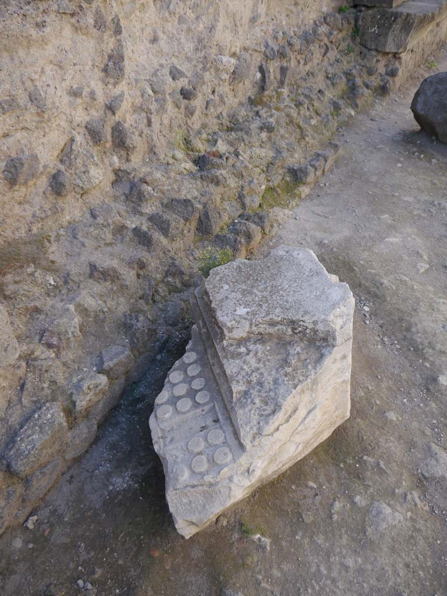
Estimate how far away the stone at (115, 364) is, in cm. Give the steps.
Endpoints: (99, 362), (134, 362)
Physical span ≈ 13.6 cm
Span in the image = 134 − 99 = 35 px
Focal length ≈ 480 px
Distance from the camera = focal length × physical span / span in the image = 480 × 13.6 / 35 = 186.5 cm
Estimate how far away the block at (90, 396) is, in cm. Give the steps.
Endpoints: (71, 410), (107, 377)
Physical span ≈ 17.9 cm
Span in the image = √((107 − 71)² + (410 − 377)²) = 49 px
Distance from the camera = focal length × physical span / span in the image = 480 × 17.9 / 49 = 175.3 cm
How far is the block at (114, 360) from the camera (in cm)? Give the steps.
Endpoints: (99, 362), (134, 362)
Physical span ≈ 13.6 cm
Span in the image = 134 − 99 = 35 px
Distance from the camera = focal length × physical span / span in the image = 480 × 13.6 / 35 = 186.5 cm
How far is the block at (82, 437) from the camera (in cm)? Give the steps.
Endpoints: (92, 419), (66, 459)
Physical span ≈ 17.4 cm
Span in the image = √((92 − 66)² + (459 − 419)²) = 48 px
Distance from the camera = focal length × physical span / span in the image = 480 × 17.4 / 48 = 174.0 cm
